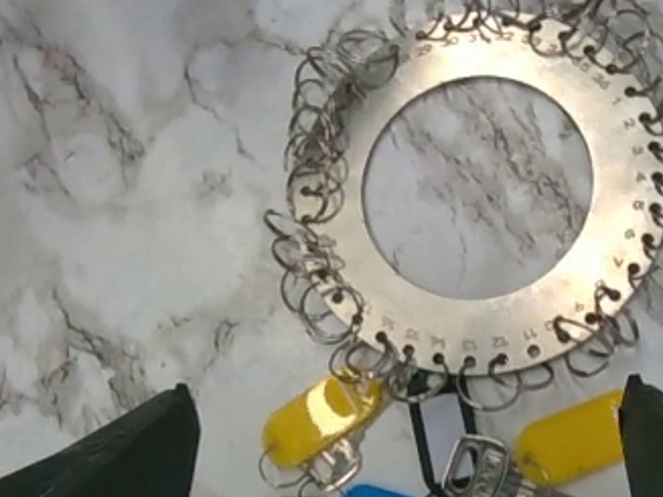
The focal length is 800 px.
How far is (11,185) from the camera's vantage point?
365 mm

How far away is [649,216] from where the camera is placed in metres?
0.267

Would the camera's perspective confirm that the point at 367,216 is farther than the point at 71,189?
No

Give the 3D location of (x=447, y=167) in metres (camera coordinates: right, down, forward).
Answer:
(0.044, -0.030, 0.301)

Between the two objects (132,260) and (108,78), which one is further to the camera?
(108,78)

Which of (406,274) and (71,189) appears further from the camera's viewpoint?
(71,189)

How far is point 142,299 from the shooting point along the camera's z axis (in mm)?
330

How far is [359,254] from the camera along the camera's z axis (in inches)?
11.87

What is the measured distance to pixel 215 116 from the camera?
0.339 m

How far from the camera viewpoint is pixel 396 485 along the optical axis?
0.277 m

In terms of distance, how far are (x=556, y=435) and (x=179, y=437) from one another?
0.160m

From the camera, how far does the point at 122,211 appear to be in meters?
0.343

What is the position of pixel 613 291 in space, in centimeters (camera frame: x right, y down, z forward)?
(9.7, 1.4, 26.4)

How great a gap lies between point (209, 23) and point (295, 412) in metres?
0.170

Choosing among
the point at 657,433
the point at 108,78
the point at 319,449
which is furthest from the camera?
the point at 108,78

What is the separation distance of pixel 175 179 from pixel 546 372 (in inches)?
6.66

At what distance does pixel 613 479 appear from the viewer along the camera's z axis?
25.3 centimetres

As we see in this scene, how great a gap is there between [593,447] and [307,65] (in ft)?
0.610

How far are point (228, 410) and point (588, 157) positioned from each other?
0.539ft

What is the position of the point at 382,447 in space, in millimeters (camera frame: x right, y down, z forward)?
(18, 71, 282)

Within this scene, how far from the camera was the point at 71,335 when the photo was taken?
0.337 metres

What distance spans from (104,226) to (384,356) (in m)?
0.136

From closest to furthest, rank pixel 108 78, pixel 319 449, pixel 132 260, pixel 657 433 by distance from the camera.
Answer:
pixel 657 433, pixel 319 449, pixel 132 260, pixel 108 78
